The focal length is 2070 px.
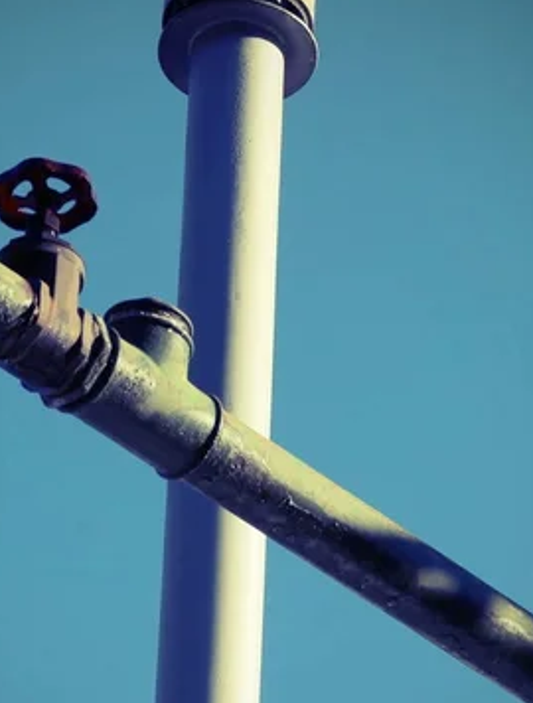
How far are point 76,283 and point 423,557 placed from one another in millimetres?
1524

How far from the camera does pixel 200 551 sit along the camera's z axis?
31.2 ft

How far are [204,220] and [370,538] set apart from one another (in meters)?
4.07

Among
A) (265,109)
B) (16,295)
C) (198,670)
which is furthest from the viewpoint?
(265,109)

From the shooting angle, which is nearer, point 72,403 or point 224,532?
point 72,403

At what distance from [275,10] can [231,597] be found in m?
3.44

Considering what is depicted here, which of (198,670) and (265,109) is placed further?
(265,109)

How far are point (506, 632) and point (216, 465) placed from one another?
1.25 metres

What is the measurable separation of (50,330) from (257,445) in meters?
0.87

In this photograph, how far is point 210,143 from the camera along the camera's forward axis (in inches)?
429

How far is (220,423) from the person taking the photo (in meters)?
6.58

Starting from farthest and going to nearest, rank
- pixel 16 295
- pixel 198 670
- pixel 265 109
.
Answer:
pixel 265 109 → pixel 198 670 → pixel 16 295

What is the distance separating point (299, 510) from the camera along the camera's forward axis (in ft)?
21.9

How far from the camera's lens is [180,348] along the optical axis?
671cm

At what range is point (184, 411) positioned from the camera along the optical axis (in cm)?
650

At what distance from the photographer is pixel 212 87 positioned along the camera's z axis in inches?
440

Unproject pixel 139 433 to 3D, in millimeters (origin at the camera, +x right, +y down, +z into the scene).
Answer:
(-397, 256, 6462)

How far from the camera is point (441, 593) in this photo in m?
6.95

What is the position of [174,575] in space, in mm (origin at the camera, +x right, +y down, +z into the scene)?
(-423, 1034, 9539)

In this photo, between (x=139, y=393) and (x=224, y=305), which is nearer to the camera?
(x=139, y=393)

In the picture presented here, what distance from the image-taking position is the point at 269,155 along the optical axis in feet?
36.0

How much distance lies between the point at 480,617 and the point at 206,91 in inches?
193

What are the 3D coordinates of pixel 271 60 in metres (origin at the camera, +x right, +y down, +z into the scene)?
(0.03, -1.58, 11.33)
